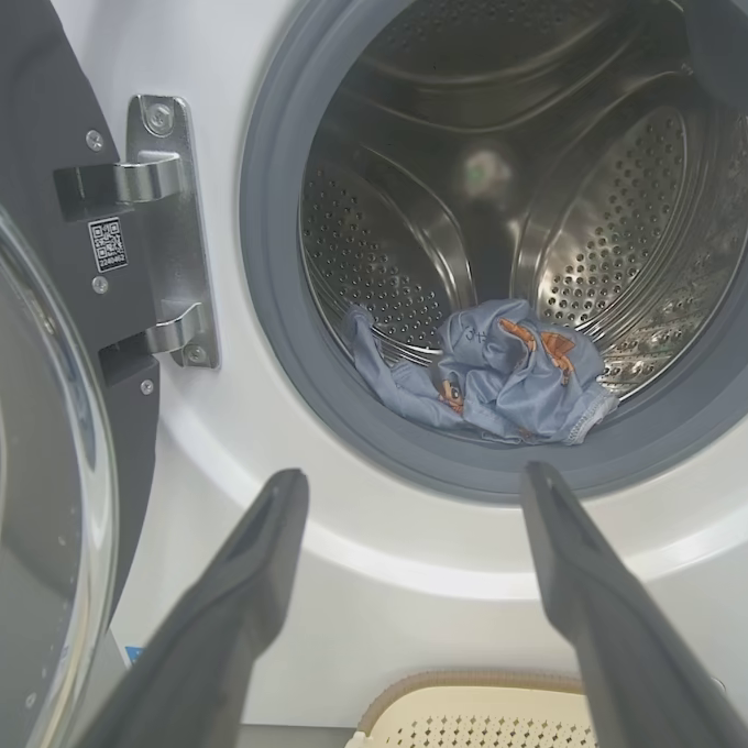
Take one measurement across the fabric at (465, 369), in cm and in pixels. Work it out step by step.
Physical size: about 19.5 cm
Edge pixels: (357, 368), (600, 372)
Size in the image = sqrt((600 - 357)^2 + (372 - 368)^2) = 243 px
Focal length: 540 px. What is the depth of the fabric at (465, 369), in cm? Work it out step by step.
Distance from the camera = focal length * physical size / size in the image = 540 * 19.5 / 243 = 43.3 cm
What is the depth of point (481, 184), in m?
0.605
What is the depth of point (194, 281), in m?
0.292
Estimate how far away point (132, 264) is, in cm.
24.3
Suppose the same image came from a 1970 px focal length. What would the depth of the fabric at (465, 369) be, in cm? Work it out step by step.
Distance from the camera = focal length * physical size / size in the image = 1970 * 19.5 / 243 = 158.1 cm
